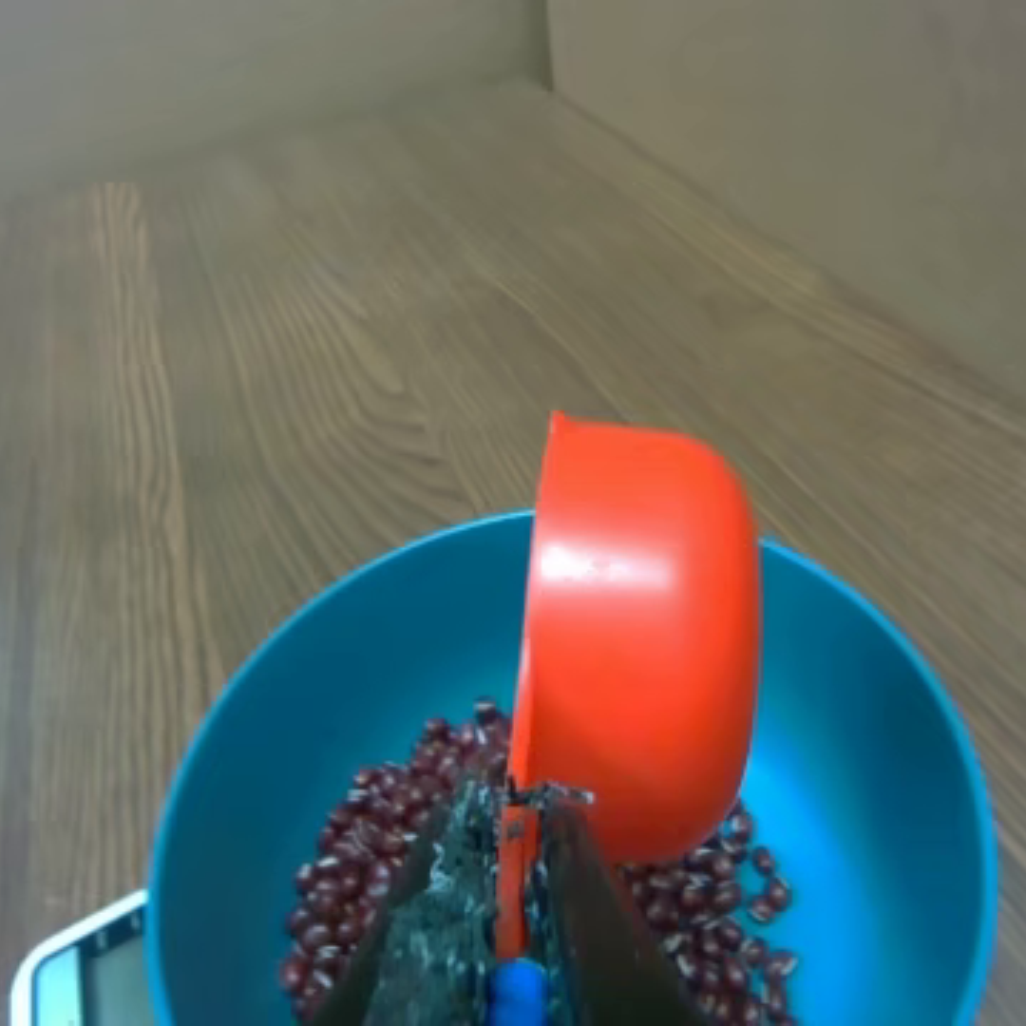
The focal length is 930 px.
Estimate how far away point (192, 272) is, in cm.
64.3
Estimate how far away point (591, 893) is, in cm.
7.1
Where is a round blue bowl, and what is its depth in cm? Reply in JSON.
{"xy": [391, 651], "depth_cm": 25.4}
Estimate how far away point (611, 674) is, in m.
0.119
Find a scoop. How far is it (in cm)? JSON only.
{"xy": [645, 594], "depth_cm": 12.1}
